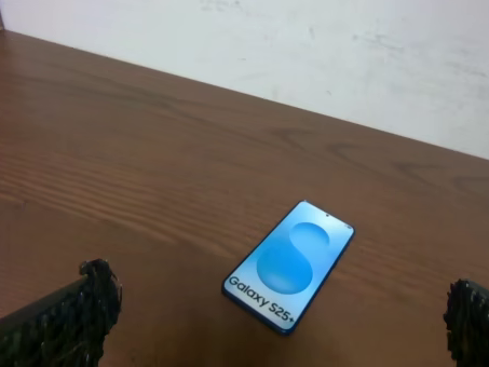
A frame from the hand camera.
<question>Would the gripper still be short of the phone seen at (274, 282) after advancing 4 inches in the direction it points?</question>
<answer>Yes.</answer>
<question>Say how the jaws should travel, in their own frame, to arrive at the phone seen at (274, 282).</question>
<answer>0.3 inches left, 6.3 inches down, 6.9 inches forward.</answer>
